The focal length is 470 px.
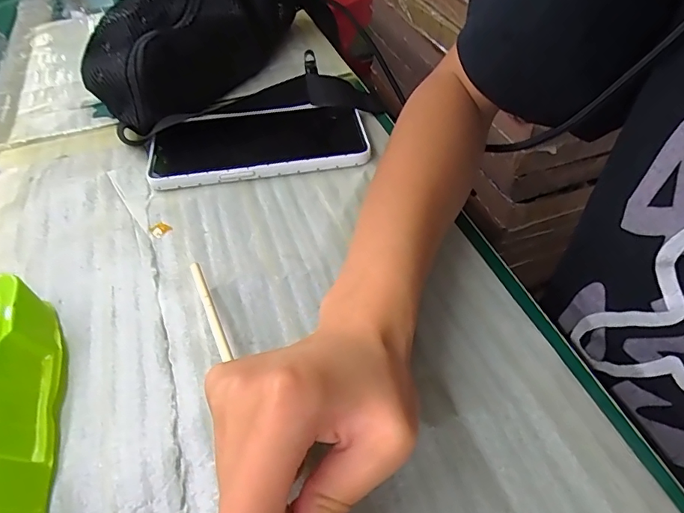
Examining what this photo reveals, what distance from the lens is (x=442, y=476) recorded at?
203mm

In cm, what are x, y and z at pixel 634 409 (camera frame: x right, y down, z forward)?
(18.4, 9.6, 29.4)

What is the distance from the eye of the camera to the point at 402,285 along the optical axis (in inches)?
8.48

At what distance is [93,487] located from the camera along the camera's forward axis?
203mm

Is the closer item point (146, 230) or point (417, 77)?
point (146, 230)

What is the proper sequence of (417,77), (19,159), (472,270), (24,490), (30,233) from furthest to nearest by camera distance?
(417,77)
(19,159)
(30,233)
(472,270)
(24,490)

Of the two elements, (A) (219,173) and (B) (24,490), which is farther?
(A) (219,173)

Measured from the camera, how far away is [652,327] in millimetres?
266

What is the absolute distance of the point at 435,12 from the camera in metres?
0.844

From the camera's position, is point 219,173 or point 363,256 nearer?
point 363,256

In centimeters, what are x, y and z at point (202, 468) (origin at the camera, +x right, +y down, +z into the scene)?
(-6.3, 9.5, 20.9)

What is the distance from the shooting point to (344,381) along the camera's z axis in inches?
6.29

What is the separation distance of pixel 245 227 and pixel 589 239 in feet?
0.714

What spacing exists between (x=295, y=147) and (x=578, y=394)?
27.4 cm

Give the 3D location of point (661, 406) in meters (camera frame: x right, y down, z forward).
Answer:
(0.191, 0.090, 0.280)

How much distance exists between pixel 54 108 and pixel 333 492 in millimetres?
428

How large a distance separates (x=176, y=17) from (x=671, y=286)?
0.417 metres

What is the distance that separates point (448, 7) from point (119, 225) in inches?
28.83

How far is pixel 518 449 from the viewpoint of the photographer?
208 millimetres

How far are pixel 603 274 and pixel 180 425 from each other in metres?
0.252

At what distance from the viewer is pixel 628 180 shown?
0.795 feet

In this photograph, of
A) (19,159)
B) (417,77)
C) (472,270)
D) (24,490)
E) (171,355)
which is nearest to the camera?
(24,490)

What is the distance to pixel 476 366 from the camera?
23.7 centimetres
